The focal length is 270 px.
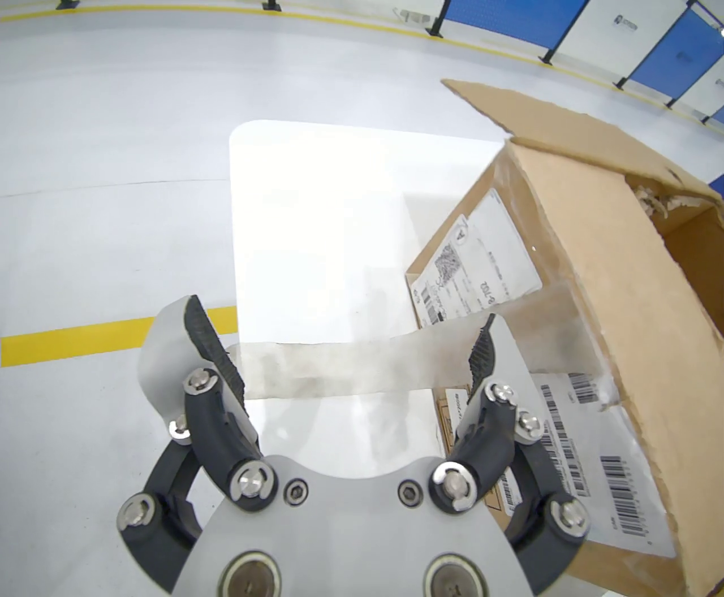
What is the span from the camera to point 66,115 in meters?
1.112

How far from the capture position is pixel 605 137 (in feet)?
0.715

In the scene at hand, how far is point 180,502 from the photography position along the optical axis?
0.231ft

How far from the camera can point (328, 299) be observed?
0.267m

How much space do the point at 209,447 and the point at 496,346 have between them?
3.85 inches

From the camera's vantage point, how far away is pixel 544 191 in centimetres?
14.6

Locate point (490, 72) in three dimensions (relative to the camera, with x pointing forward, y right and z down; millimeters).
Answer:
(2209, 1206, -2019)

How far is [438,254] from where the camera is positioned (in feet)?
0.767

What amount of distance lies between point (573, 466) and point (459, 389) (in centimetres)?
8.8

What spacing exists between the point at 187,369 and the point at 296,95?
187.6cm

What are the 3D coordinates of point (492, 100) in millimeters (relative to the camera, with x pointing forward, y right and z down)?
(200, 110, -159)

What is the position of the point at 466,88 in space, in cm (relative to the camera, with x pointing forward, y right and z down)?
(21.1, 9.4, -17.6)

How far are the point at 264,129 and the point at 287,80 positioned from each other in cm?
163.3

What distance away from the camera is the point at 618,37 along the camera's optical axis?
2455 millimetres

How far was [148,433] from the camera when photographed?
0.733 meters

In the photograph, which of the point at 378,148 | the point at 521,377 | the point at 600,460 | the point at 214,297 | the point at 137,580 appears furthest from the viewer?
the point at 214,297

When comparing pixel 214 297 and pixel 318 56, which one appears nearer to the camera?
pixel 214 297

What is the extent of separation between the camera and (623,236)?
0.147m

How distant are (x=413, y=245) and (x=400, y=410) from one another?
0.613 feet

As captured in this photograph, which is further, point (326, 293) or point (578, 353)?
point (326, 293)

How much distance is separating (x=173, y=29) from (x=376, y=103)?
1.391 metres

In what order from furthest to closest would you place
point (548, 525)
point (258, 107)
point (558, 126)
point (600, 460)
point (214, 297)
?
1. point (258, 107)
2. point (214, 297)
3. point (558, 126)
4. point (600, 460)
5. point (548, 525)

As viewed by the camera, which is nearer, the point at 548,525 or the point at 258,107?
the point at 548,525
